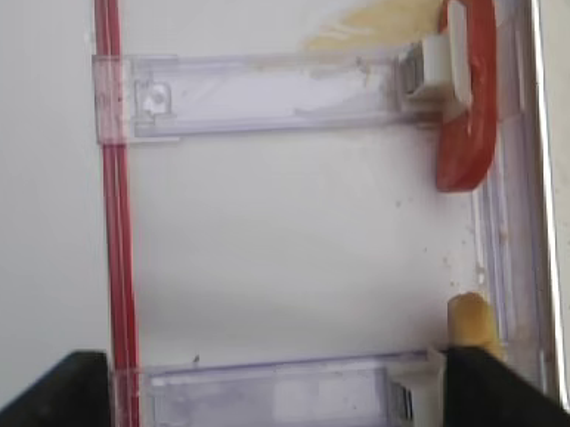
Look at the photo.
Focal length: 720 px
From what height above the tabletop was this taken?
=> The camera is 32.3 cm above the tabletop.
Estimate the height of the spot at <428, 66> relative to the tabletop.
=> Measured up from the tabletop, the spot at <428, 66> is at 4.3 cm.
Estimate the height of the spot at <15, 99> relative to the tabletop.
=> The spot at <15, 99> is 0.0 cm above the tabletop.
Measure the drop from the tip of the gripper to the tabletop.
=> To bring its tips level with the tabletop, the hand must descend 20.1 cm.
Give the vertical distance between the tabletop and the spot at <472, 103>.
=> Measured up from the tabletop, the spot at <472, 103> is at 4.4 cm.
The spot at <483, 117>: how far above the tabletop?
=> Measured up from the tabletop, the spot at <483, 117> is at 4.7 cm.
